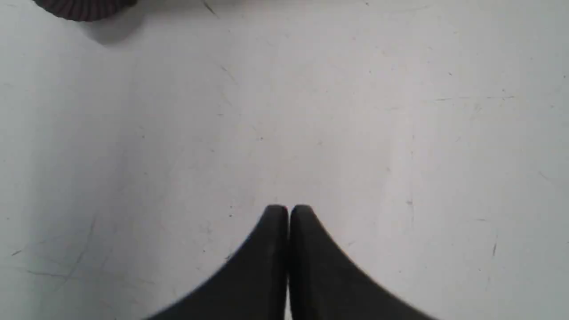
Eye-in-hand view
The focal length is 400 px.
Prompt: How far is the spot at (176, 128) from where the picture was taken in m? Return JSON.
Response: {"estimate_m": 0.209}

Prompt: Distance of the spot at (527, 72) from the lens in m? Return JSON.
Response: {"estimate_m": 0.206}

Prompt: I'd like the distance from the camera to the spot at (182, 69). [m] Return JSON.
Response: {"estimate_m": 0.206}

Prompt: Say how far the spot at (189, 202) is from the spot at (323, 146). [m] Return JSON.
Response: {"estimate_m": 0.077}

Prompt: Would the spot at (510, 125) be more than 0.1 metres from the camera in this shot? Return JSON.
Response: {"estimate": true}

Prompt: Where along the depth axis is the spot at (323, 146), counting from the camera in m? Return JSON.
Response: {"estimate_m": 0.209}

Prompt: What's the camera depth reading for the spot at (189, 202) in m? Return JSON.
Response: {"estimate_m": 0.214}

